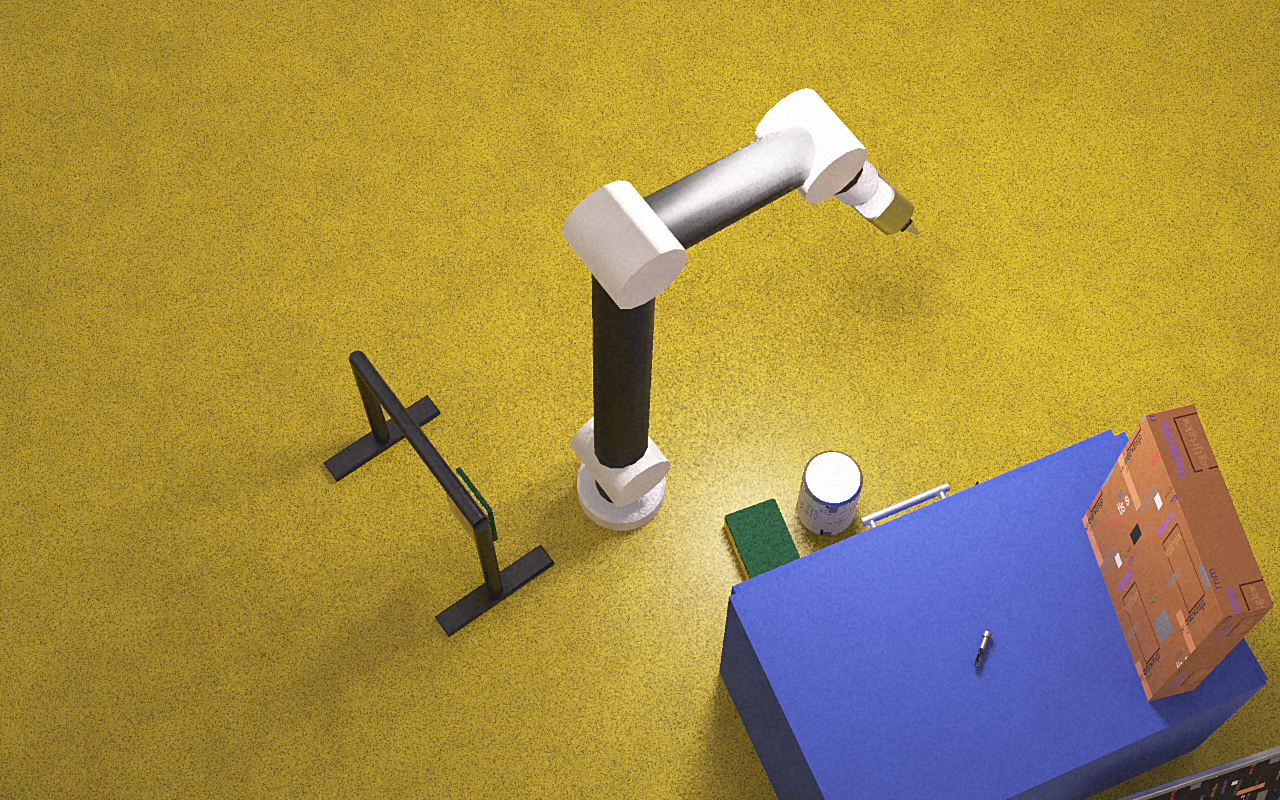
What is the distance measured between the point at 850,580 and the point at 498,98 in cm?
96.1

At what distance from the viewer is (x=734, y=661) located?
224.6 cm

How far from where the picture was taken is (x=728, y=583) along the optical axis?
2.433 metres

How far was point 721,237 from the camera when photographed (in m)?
2.632

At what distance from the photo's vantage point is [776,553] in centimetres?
241.5

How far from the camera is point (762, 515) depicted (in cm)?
243.6

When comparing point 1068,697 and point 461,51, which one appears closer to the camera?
point 1068,697

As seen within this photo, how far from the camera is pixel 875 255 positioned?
103.16 inches

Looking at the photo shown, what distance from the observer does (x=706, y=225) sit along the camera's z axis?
1946mm

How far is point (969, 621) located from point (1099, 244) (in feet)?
2.420

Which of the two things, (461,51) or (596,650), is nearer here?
(596,650)

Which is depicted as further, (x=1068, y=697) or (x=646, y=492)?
(x=646, y=492)

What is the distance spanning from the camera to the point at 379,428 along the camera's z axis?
2.453m

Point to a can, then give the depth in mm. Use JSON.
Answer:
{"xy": [829, 492], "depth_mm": 2364}

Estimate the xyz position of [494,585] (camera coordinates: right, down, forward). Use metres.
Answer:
(-0.177, 0.226, 2.375)

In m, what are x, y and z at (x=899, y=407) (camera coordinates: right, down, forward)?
(0.337, 0.010, 2.530)

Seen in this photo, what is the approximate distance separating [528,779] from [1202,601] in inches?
34.17

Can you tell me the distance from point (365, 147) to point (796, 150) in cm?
83.9
